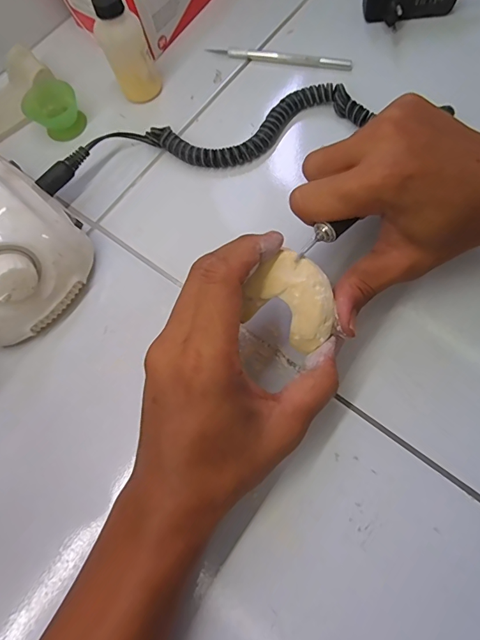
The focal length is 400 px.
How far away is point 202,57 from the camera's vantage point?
1.162ft

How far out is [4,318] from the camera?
271 mm

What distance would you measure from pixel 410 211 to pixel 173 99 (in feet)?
0.817

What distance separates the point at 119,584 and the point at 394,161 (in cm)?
24.8

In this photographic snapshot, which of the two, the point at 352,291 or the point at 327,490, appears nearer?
the point at 352,291

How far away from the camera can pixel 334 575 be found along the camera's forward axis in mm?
255

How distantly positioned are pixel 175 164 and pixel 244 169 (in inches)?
2.29

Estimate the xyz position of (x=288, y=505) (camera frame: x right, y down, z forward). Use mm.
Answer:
(31, 111, 258)

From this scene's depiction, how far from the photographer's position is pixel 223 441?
0.207 metres

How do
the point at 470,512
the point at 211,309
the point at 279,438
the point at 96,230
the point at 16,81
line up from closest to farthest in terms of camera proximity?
the point at 211,309 → the point at 279,438 → the point at 470,512 → the point at 96,230 → the point at 16,81

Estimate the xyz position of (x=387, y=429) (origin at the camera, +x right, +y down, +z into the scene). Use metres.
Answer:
(0.097, 0.070, 0.264)

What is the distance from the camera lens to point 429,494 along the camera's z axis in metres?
0.254

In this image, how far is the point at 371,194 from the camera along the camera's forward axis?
0.203 m

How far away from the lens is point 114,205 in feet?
1.080

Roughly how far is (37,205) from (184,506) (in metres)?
0.210

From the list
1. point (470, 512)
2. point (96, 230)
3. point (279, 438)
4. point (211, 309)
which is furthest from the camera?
point (96, 230)

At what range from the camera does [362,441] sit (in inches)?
10.42

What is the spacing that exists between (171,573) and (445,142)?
26.6 cm

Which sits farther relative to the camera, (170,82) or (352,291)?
(170,82)

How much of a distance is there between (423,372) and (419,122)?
0.161 m

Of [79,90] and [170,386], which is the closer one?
[170,386]

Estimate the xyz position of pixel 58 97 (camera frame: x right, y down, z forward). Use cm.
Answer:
(-15.7, -19.4, 33.7)

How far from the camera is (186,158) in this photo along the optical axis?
12.52 inches
